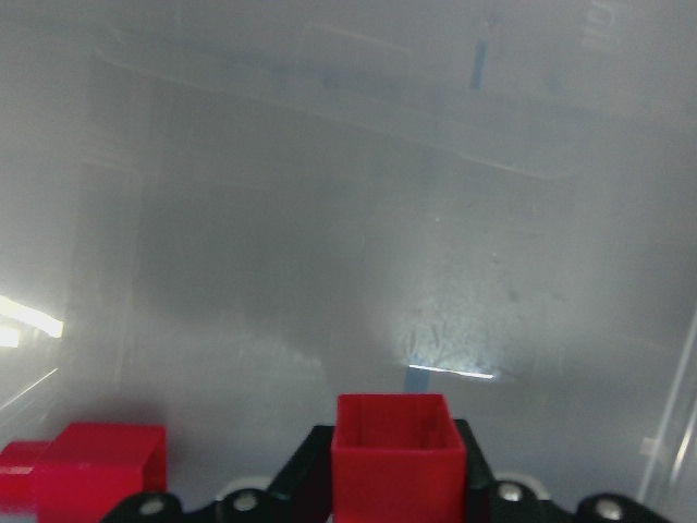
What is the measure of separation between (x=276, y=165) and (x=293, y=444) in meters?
0.114

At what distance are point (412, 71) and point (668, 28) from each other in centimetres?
10.2

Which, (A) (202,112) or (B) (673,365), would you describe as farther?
(B) (673,365)

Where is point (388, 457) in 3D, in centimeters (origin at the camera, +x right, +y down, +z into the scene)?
(0.8, 4.7, 12.0)

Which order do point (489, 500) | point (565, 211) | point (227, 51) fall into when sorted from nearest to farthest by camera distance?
point (489, 500) < point (227, 51) < point (565, 211)

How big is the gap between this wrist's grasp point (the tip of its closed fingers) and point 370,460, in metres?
0.042

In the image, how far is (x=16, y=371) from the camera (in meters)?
0.195

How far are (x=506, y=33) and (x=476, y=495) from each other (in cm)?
16.1

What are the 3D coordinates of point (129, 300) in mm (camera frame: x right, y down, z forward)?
(-86, 15, 194)

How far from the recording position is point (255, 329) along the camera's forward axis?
20.0 centimetres

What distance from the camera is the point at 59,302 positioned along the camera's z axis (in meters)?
0.192

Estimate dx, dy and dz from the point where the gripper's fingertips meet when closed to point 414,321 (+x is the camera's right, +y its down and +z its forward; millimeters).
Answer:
(13, -34, 45)

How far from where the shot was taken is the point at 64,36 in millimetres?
178

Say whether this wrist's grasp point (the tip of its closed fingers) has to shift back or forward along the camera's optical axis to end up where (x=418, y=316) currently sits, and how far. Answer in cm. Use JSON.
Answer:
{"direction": "forward", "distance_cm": 4.5}

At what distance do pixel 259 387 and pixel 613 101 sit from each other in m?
0.181

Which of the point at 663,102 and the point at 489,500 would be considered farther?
the point at 663,102

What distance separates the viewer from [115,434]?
0.624 feet

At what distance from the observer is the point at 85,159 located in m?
0.185

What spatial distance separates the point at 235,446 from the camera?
0.208m

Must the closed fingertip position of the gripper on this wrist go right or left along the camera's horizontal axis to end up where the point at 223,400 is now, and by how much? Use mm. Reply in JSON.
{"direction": "left", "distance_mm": 64}

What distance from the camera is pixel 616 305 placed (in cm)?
21.2

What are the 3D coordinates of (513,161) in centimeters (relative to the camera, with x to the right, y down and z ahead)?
(6.3, -3.9, 19.8)

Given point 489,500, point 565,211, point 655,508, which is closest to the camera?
point 489,500

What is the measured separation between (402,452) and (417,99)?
129 millimetres

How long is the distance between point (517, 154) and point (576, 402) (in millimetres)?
110

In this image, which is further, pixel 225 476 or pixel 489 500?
pixel 225 476

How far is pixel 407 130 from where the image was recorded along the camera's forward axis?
193mm
